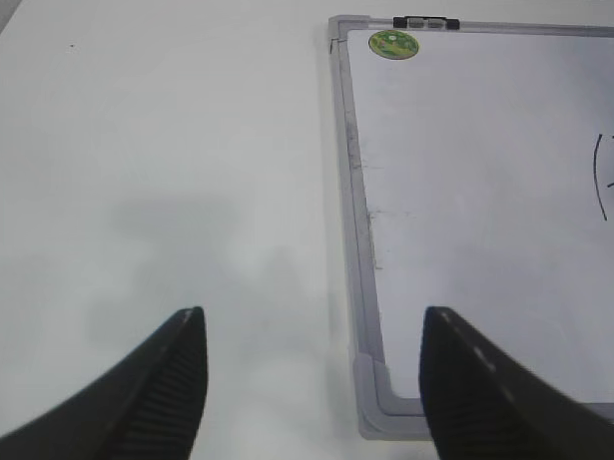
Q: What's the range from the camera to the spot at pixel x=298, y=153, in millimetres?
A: Approximately 437 millimetres.
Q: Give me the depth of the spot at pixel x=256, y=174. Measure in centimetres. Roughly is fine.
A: Approximately 42 centimetres.
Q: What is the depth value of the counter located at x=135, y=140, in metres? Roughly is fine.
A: Approximately 0.44 metres.
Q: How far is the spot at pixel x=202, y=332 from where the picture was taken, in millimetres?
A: Approximately 116 millimetres.
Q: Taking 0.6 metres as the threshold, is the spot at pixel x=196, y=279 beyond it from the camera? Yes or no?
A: No.
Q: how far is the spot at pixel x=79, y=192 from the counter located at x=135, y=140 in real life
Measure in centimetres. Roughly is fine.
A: Approximately 7 centimetres.
